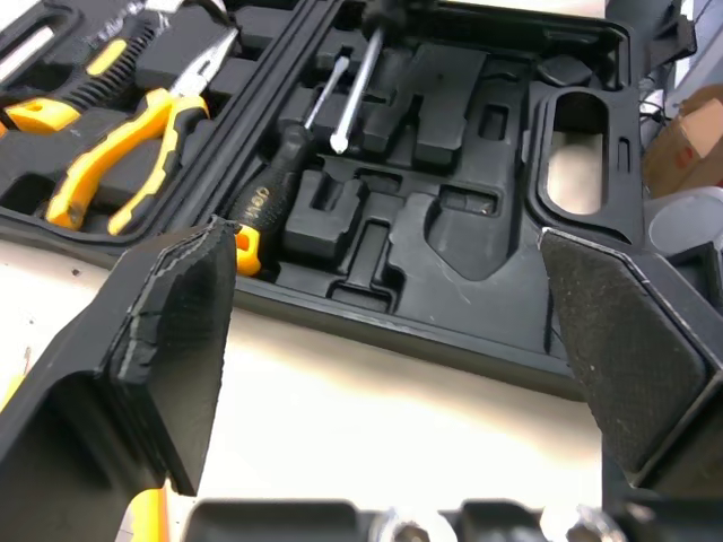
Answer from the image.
The camera is separated from the spot at (359,372) by 167 millimeters.
The camera sees the spot at (293,50) at a depth of 249 millimeters.
The depth of the spot at (130,54) is 257 millimeters.
The real-world distance between the spot at (293,50) and the spot at (359,372) is approximately 186 millimeters.
